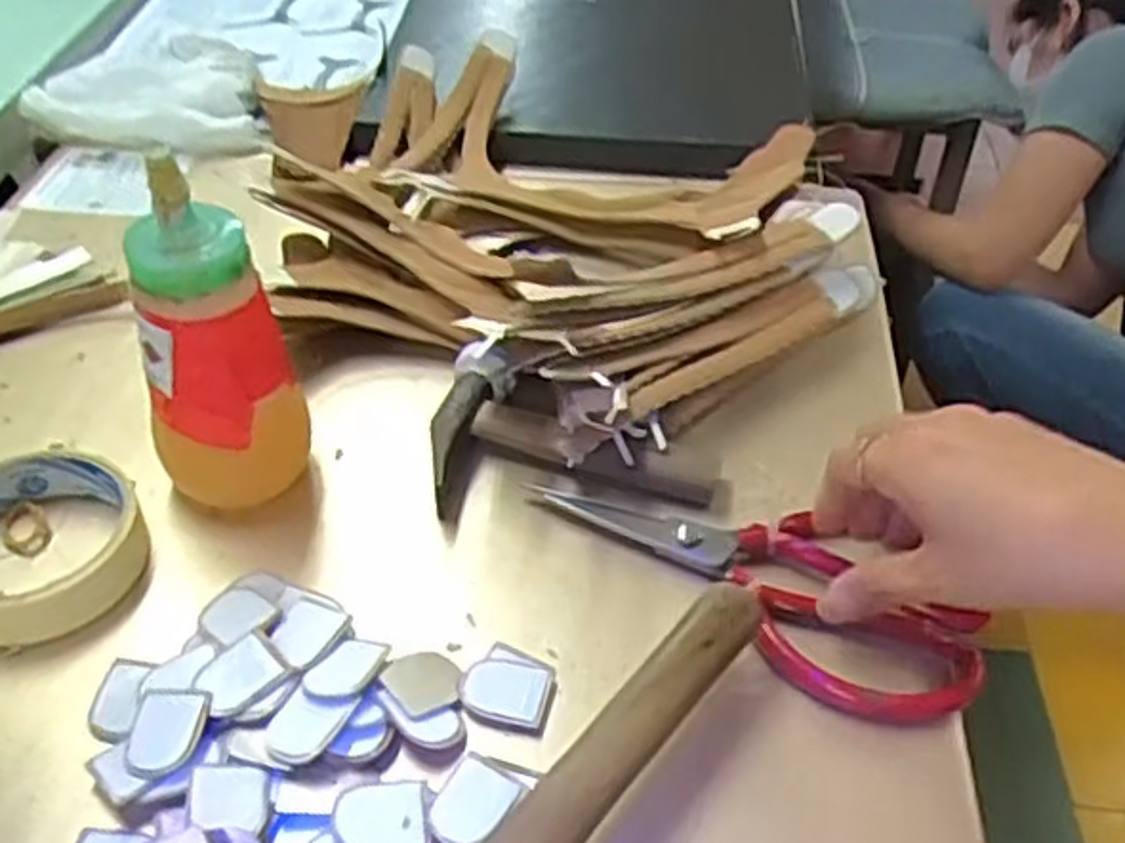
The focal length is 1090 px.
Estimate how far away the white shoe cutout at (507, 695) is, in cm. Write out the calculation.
Endpoints: (462, 681), (549, 704)
Physical size ≈ 3.4 cm
Apparent size = √((549 - 462)² + (704 - 681)²) = 90 px
Distance from the camera = focal length · physical size / apparent size = 1090 · 3.4 / 90 = 41.2 cm
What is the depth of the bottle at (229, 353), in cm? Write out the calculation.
Endpoints: (146, 157), (261, 504)
Physical size ≈ 15.0 cm
Apparent size = √((261 - 146)² + (504 - 157)²) = 366 px
Distance from the camera = focal length · physical size / apparent size = 1090 · 15.0 / 366 = 44.7 cm
